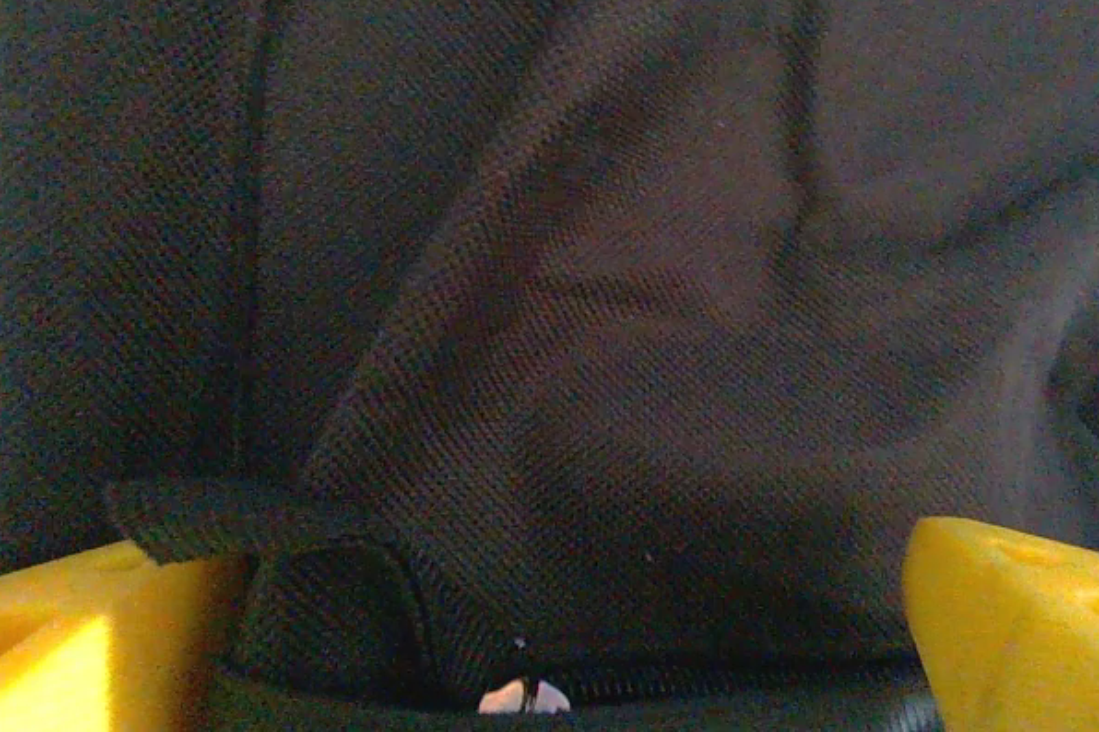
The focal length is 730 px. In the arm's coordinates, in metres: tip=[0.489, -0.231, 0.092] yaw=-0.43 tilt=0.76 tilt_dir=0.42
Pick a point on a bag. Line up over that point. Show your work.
Bag: pixel (531, 247)
Spot straight below the gripper: (557, 550)
Gap right in the picture ≈ -0.004 m
Gap up in the picture ≈ 0.041 m
Picture right, in the arm's axes = (cos(yaw), sin(yaw)) = (cos(-0.43), sin(-0.43)) = (0.909, -0.417)
Picture up, in the arm's axes = (-sin(yaw), cos(yaw)) = (0.417, 0.909)
Move = gap right × picture right + gap up × picture up = -0.004 × (0.909, -0.417) + 0.041 × (0.417, 0.909) = (0.013, 0.039) m
New position = tip + move = (0.489, -0.231) + (0.013, 0.039) = (0.502, -0.192) m
Length of the move = √(0.013² + 0.039²) = 0.041 m
Lined up already (within 0.02 m)? 0.041 ≥ 0.02, so no
